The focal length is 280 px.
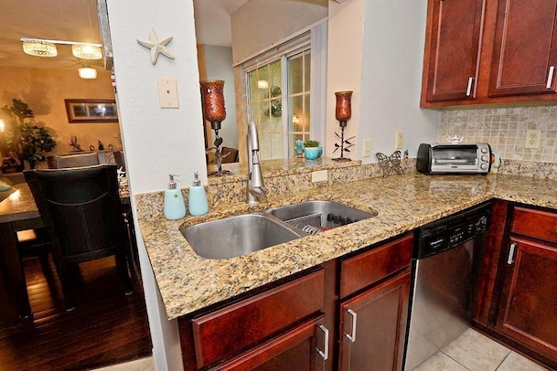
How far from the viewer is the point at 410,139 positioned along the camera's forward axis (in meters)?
1.98

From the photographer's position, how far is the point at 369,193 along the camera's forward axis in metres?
1.45

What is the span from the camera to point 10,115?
5277mm

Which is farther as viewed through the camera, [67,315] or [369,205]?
[67,315]

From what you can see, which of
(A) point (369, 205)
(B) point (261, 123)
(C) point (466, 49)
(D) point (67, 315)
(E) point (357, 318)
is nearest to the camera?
(E) point (357, 318)

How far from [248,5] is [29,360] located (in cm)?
355

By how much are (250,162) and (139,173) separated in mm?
449

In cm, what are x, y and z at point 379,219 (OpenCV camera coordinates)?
(39, 13, 106)

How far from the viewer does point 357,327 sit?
1.01 metres

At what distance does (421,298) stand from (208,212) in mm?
1000

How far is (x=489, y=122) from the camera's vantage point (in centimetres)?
189

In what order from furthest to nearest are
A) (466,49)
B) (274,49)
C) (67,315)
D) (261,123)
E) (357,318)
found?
(261,123), (274,49), (67,315), (466,49), (357,318)

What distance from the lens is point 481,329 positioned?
1.60 meters

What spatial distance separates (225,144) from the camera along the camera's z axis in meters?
5.08

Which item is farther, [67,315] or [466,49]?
[67,315]

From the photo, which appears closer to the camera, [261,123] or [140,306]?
[140,306]

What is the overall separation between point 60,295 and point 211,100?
2.17 meters

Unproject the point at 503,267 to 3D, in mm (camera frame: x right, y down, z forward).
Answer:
(1166, 425, 1420)

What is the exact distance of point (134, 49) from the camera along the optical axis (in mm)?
997

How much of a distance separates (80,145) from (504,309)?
7.28 m

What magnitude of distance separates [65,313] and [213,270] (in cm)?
201

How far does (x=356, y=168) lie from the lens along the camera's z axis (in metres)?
1.75

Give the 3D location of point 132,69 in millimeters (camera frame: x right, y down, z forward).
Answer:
(-532, -420, 1005)
